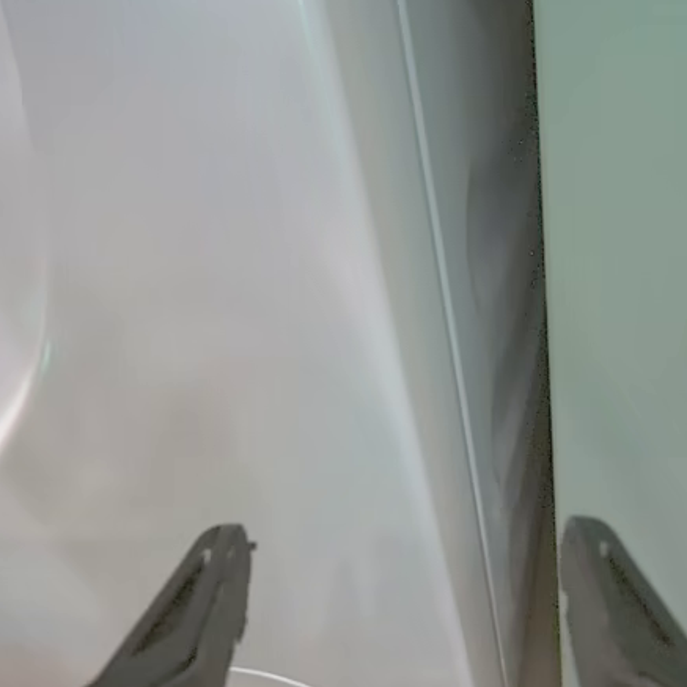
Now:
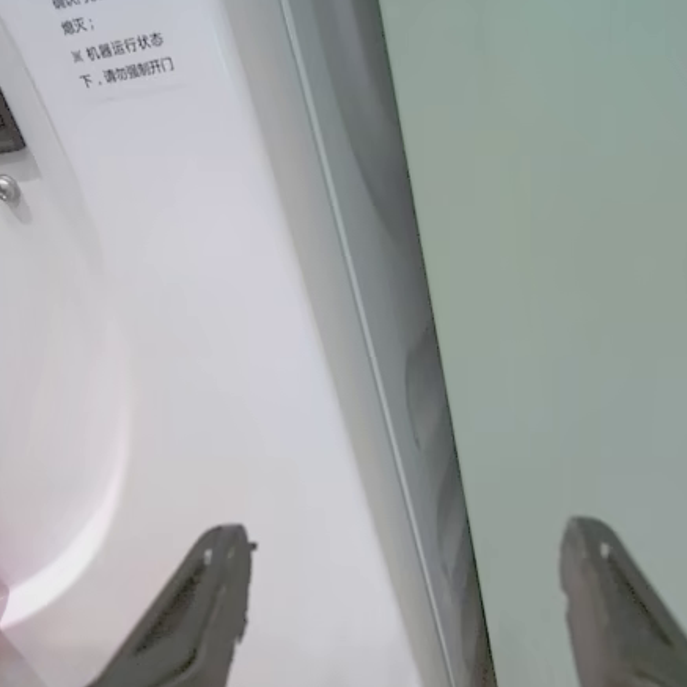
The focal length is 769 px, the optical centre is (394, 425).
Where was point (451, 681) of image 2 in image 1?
[497, 619]
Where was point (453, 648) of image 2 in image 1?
[503, 578]
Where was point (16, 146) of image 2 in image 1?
out of view
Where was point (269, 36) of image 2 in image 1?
out of view
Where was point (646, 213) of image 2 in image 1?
out of view
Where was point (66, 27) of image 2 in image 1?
out of view
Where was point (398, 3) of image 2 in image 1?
out of view
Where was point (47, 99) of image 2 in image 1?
out of view
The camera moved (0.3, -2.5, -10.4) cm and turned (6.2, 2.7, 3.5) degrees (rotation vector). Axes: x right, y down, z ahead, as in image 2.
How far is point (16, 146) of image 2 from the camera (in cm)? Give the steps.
Match in image 1: out of view, so can't triangulate
Depth by eye ≈ 25.1 cm
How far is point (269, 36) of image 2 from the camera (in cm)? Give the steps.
Match in image 1: out of view, so can't triangulate
Depth by eye ≈ 21.1 cm
